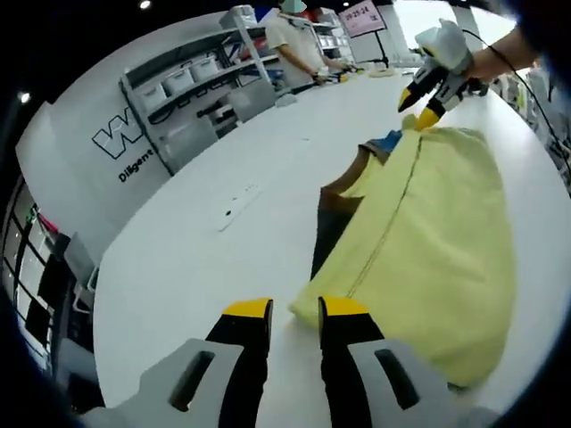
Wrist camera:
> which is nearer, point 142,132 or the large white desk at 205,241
The large white desk at 205,241
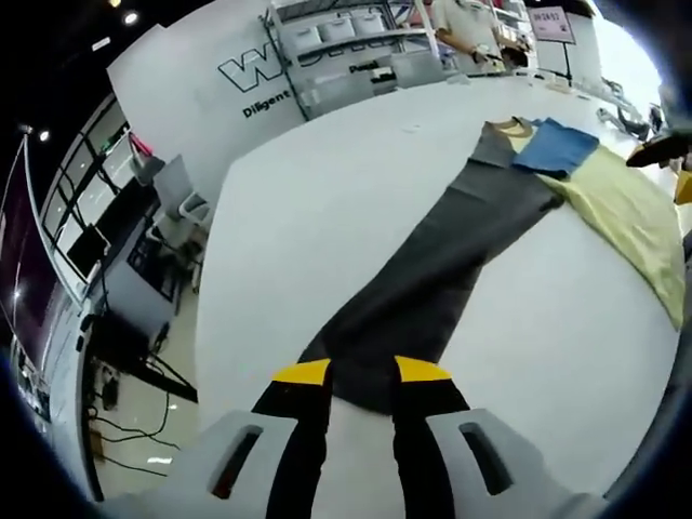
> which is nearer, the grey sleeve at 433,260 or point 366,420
Point 366,420
